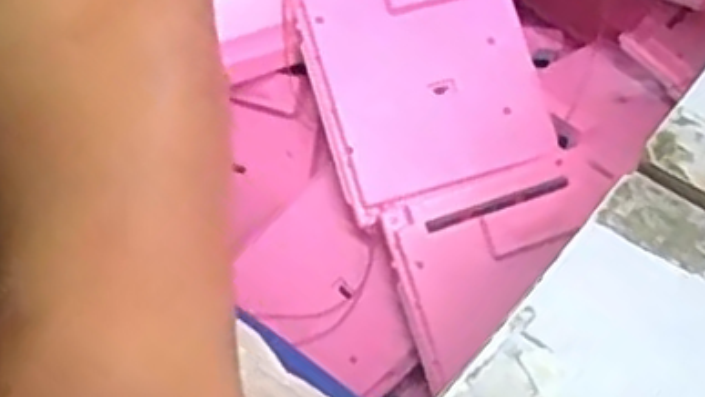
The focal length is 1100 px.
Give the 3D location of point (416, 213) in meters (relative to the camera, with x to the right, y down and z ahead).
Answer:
(0.037, 0.009, 0.629)

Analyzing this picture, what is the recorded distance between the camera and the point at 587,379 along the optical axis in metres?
0.328

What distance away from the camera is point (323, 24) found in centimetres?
65.3

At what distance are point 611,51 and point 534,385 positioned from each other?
1.588 feet

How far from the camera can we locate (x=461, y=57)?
66.2 cm

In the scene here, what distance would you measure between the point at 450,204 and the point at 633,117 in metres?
0.164

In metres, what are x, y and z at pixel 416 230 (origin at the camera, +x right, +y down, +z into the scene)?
(0.037, 0.018, 0.628)

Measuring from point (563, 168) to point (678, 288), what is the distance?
0.289 m

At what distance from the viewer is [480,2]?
0.664 meters

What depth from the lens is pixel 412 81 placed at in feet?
2.161

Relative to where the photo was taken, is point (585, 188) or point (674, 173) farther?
point (585, 188)

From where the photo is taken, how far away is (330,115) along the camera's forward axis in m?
0.659

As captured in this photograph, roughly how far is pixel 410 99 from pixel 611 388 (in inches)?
13.90

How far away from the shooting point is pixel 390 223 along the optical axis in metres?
0.634

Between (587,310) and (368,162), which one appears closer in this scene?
(587,310)

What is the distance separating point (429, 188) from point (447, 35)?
9.7 centimetres

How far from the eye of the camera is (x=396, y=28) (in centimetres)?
66.1

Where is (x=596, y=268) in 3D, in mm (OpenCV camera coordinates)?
(79, 23, 352)

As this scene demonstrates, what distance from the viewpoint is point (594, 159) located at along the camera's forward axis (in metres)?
0.670

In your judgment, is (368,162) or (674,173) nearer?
(674,173)

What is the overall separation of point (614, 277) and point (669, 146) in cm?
5.3
